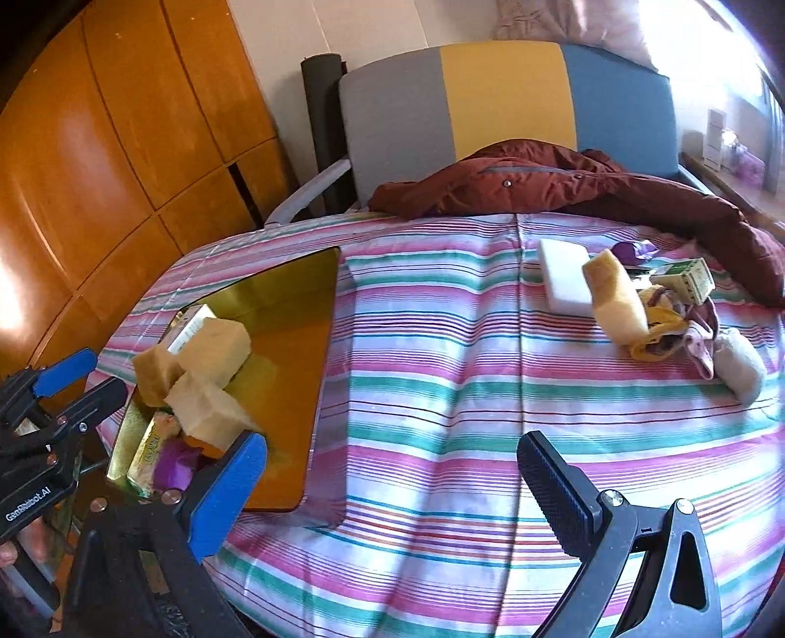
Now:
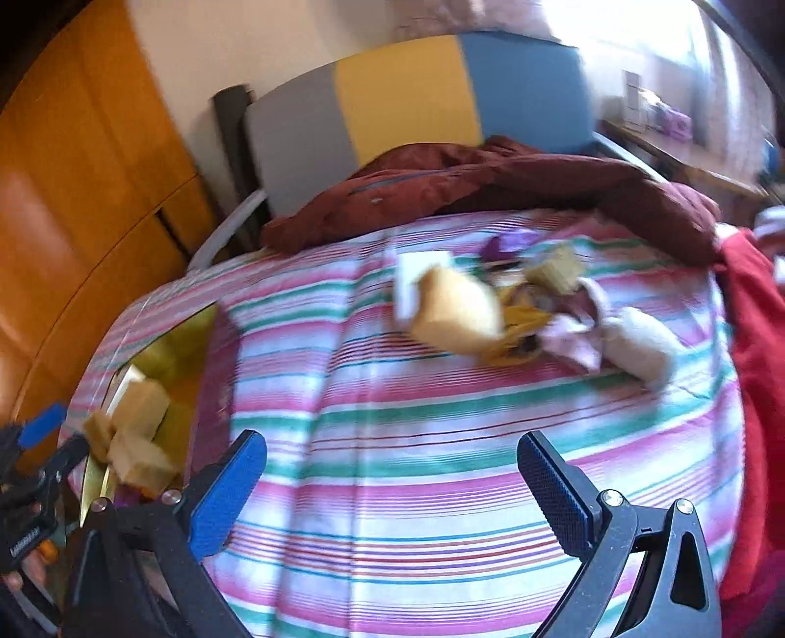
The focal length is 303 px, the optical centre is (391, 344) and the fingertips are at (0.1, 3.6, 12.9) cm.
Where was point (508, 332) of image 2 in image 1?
[652, 329]
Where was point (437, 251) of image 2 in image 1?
[573, 244]
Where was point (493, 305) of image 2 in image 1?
[640, 302]
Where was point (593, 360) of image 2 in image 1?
[711, 366]
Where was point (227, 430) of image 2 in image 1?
[347, 387]
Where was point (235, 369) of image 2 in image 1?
[352, 323]
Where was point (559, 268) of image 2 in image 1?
[696, 280]
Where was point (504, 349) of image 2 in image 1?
[646, 344]
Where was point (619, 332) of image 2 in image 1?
[726, 346]
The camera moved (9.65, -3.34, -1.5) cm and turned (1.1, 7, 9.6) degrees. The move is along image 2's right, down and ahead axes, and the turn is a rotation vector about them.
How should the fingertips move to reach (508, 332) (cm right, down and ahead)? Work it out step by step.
Match in image 1: (652, 329)
Lens distortion: too large to triangulate
Estimated depth ~ 21.4 cm
Right of the camera ~ 8.7 cm
Down from the camera ~ -0.9 cm
From the fingertips = (right, down, depth) - fingertips = (8.7, -0.9, 21.4) - (0.1, 3.6, 12.9) = (8.6, -4.5, 8.5) cm
Between the fingers? no
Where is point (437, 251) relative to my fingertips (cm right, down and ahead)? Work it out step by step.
Match in image 1: (573, 244)
Lens distortion: too large to triangulate
Estimated depth ~ 34.4 cm
Right of the camera ~ 5.4 cm
Down from the camera ~ -11.0 cm
From the fingertips = (right, down, depth) - fingertips = (5.4, -11.0, 34.4) - (0.1, 3.6, 12.9) = (5.3, -14.6, 21.5) cm
Between the fingers? no
